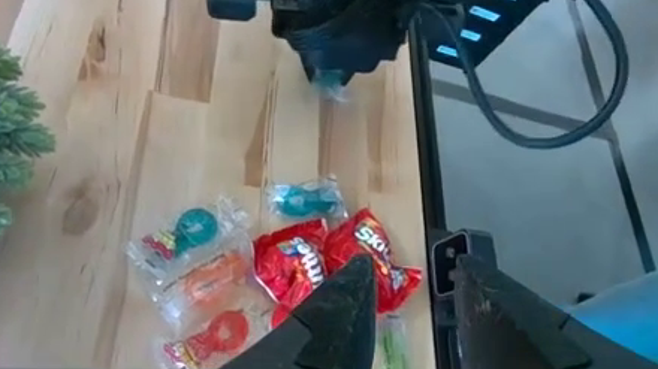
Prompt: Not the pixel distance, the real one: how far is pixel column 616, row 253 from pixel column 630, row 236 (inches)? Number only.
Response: 5.3

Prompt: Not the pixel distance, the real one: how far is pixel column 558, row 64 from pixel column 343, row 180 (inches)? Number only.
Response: 81.6

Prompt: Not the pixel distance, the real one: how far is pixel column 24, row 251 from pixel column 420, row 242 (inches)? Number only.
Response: 10.7

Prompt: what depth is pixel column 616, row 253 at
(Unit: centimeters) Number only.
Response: 173.0

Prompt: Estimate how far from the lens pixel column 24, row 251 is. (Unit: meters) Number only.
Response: 0.296

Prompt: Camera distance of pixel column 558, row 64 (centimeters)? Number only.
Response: 211.2

